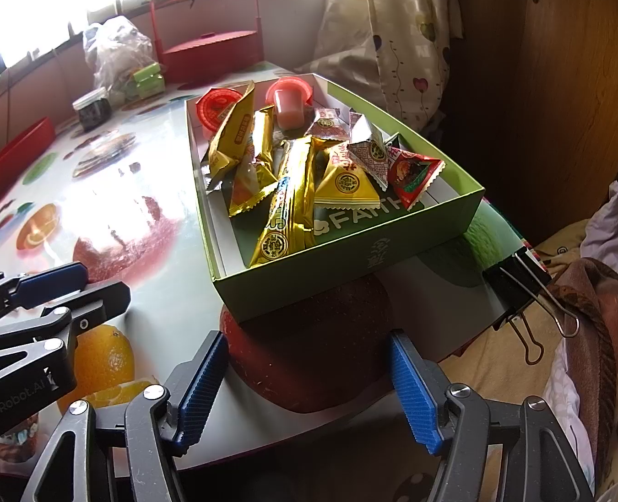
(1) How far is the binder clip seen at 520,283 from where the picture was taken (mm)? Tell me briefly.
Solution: The distance from the camera to the binder clip seen at 520,283 is 131 mm.
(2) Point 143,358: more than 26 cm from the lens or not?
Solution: No
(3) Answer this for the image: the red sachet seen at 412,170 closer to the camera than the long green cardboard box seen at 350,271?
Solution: No
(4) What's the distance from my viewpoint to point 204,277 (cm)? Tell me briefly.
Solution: The depth of point 204,277 is 15 cm.
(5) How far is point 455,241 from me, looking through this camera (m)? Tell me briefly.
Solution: Measured from the camera, point 455,241 is 0.16 m away.
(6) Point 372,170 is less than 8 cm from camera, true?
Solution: No
